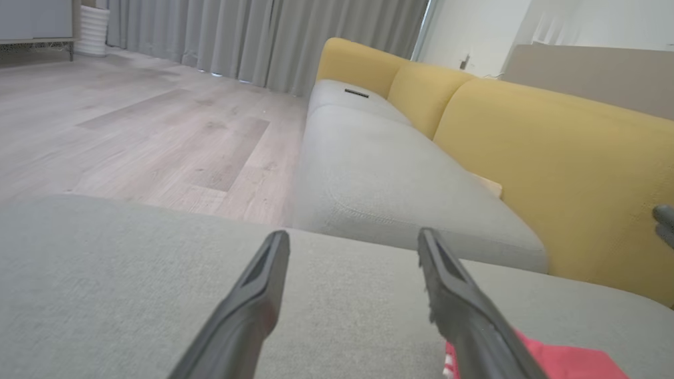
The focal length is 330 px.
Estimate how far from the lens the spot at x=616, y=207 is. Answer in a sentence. From the viewpoint of this photo, the spot at x=616, y=207 is 0.65 meters away.
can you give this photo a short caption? gripper over a grey and yellow sofa
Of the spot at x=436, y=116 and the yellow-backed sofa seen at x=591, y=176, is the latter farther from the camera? No
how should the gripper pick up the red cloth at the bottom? pinch a fold gently and lift
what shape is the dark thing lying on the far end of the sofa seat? it's a thin, flat, elongated bar shape.
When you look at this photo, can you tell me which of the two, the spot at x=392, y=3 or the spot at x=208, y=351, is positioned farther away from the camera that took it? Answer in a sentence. Between the spot at x=392, y=3 and the spot at x=208, y=351, the greater distance from the camera belongs to the spot at x=392, y=3.
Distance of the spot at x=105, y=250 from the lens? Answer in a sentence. In camera coordinates, the spot at x=105, y=250 has a depth of 0.31 meters.
